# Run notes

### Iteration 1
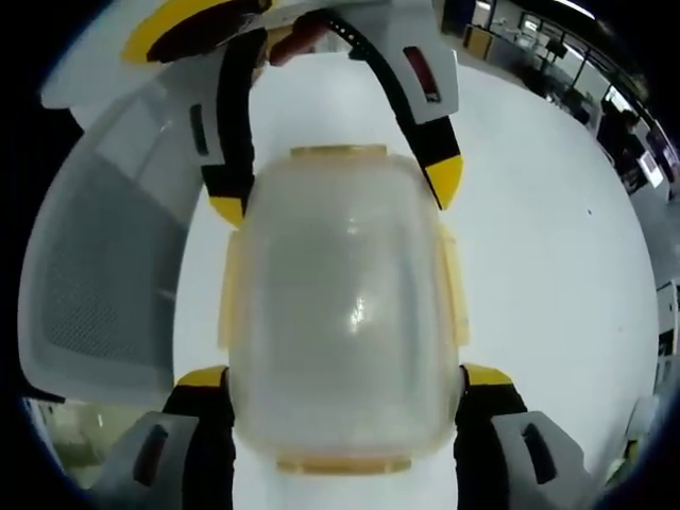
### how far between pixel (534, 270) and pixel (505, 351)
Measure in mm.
94 mm.

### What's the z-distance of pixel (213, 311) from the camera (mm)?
173 mm.

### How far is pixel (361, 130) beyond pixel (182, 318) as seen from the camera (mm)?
71 mm.

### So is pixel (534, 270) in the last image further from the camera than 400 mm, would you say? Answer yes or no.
No.

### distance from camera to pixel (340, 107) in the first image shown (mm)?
264 mm.


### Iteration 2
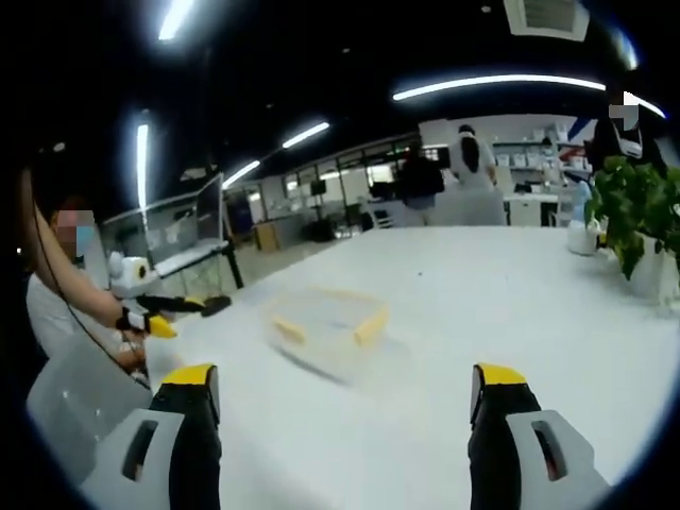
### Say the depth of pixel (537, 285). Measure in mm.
340 mm.

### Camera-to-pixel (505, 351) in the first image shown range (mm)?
150 mm.

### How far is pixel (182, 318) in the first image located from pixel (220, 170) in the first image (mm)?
159 mm.

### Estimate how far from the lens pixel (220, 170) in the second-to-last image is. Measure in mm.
90 mm.

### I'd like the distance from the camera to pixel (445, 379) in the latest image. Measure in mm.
221 mm.

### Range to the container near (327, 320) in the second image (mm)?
412 mm.

